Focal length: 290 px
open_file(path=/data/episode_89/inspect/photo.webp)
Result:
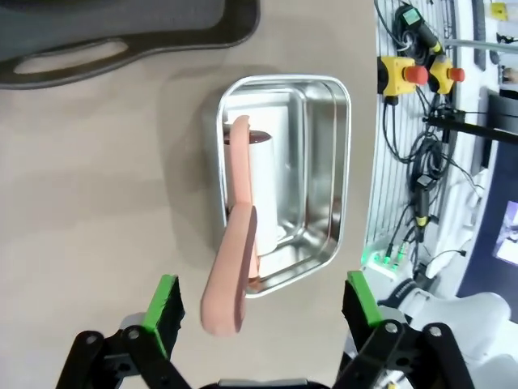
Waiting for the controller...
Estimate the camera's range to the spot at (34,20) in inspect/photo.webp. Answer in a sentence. Its depth is about 13.8 cm.
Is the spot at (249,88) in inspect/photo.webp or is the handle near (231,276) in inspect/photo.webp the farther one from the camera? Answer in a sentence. That would be the spot at (249,88) in inspect/photo.webp.
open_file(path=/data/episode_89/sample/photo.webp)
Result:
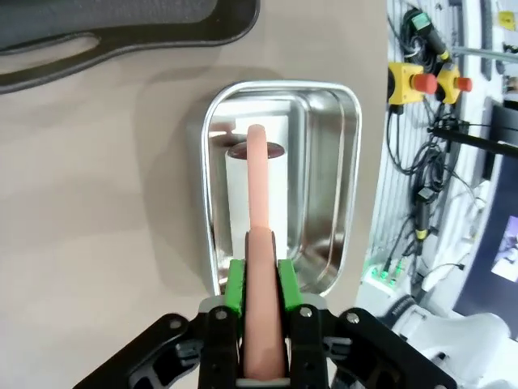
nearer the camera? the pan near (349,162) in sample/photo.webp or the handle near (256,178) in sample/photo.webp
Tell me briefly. Should be the handle.
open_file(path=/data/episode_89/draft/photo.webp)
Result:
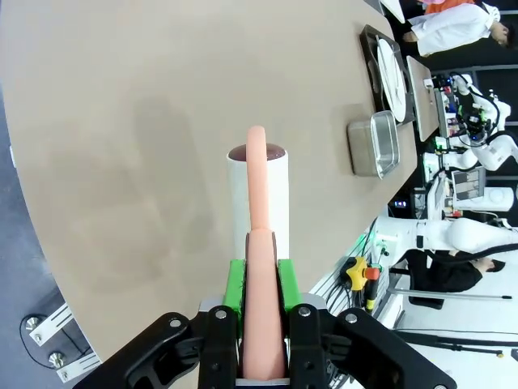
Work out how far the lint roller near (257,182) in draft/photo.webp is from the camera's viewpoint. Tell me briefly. Looks like 16.3 cm.
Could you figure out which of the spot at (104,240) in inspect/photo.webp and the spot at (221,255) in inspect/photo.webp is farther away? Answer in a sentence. The spot at (104,240) in inspect/photo.webp, it's more distant.
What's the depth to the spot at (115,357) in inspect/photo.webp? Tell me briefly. 8.5 cm.
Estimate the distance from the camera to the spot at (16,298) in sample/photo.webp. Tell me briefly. Approximately 16.4 cm.
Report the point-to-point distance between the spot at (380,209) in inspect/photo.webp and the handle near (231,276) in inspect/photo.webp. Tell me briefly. Roughly 62.6 cm.
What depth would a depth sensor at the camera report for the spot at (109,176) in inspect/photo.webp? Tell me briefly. Somewhere near 21.1 cm.
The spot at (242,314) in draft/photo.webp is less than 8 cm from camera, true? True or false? False
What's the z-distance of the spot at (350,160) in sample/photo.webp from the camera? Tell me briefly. Looks like 22.6 cm.
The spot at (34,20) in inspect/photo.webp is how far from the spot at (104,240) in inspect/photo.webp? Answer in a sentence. It comes to 18.8 cm.
